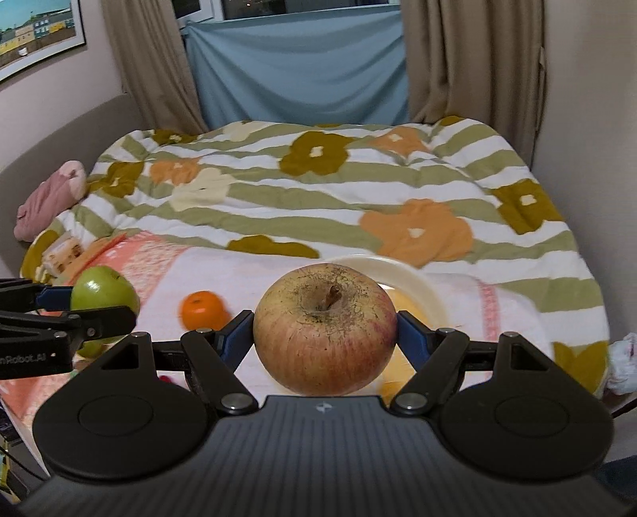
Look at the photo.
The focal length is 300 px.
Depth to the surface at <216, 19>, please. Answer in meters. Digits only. 1.157
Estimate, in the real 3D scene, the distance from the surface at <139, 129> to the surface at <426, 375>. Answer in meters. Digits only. 1.872
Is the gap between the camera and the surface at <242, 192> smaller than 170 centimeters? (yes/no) Yes
